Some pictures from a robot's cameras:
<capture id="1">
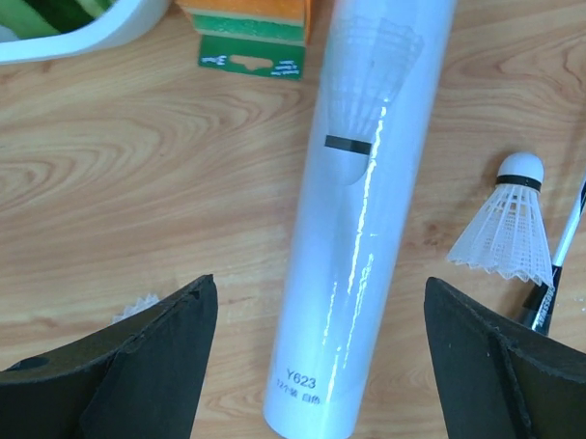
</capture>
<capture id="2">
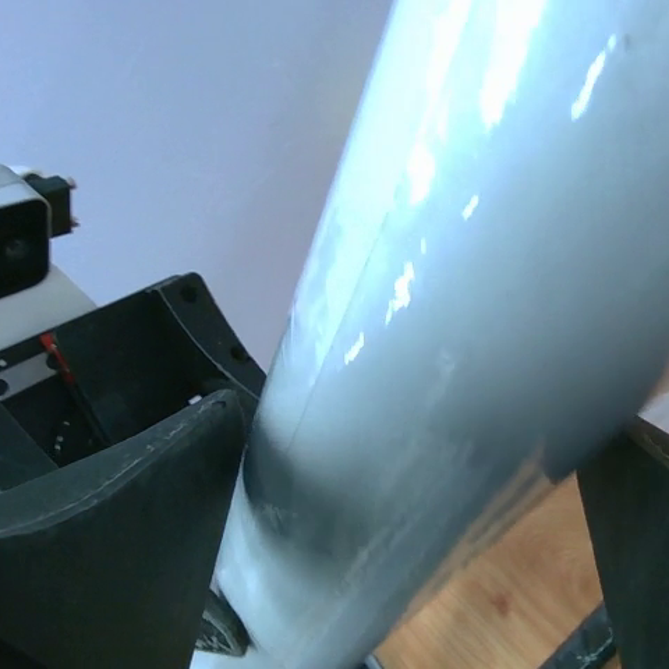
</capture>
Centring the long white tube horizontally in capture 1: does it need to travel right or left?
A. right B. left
B. left

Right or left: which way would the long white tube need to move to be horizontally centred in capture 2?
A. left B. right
A. left

